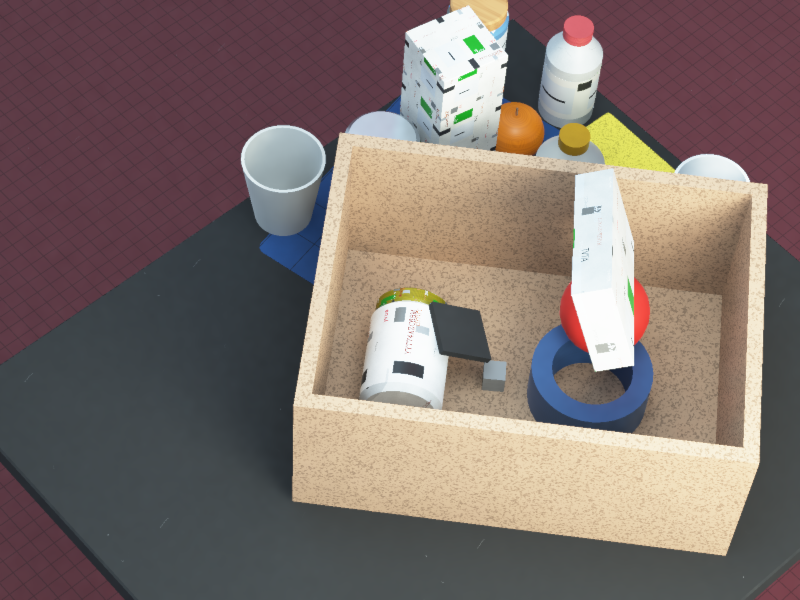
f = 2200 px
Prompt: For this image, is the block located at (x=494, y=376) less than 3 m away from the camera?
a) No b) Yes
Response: b

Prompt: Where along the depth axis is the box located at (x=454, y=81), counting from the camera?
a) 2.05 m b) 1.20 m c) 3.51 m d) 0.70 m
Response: a

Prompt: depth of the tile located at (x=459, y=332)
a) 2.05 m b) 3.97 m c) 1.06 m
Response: a

